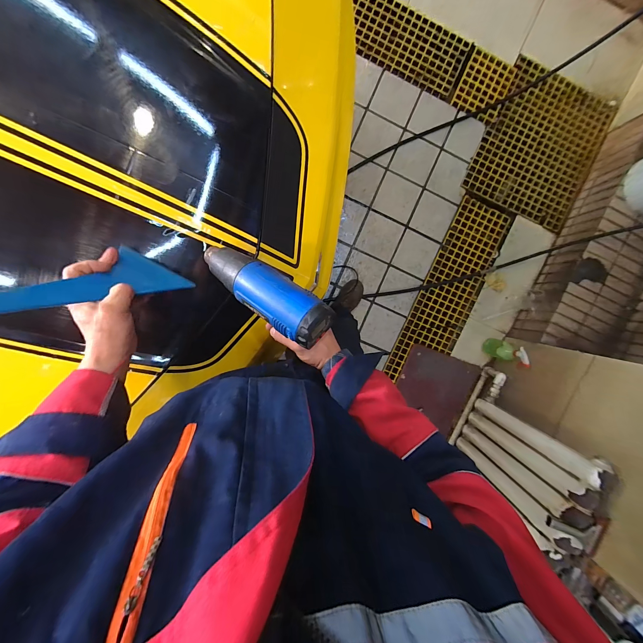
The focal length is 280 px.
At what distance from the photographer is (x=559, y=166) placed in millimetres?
1562

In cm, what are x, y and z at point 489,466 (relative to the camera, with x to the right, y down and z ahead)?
(70.2, 60.4, 115.5)

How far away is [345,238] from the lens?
1.429 metres

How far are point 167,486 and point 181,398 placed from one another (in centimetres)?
12.3

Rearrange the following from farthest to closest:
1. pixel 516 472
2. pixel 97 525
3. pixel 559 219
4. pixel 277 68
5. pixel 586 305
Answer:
pixel 559 219 > pixel 586 305 > pixel 516 472 > pixel 277 68 > pixel 97 525

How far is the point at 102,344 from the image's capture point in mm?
372

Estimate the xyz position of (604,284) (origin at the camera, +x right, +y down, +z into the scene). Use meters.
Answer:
(1.351, -0.175, 1.324)

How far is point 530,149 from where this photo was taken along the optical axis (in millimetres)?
1549

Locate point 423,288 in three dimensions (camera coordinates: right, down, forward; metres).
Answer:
(0.554, -0.180, 1.503)

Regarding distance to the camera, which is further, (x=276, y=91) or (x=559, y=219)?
(x=559, y=219)

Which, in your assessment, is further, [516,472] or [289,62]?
[516,472]

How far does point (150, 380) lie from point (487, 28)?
7.378ft

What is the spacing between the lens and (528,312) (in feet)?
4.571

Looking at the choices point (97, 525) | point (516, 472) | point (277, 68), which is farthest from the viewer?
point (516, 472)

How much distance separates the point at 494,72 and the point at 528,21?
0.317m

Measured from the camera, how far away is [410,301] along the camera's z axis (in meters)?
1.498

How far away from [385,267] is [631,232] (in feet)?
4.020

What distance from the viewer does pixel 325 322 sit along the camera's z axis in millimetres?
416

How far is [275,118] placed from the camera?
57.6cm

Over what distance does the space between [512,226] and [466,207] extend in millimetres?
303

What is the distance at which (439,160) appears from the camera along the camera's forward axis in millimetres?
1450

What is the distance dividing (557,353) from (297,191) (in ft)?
3.955
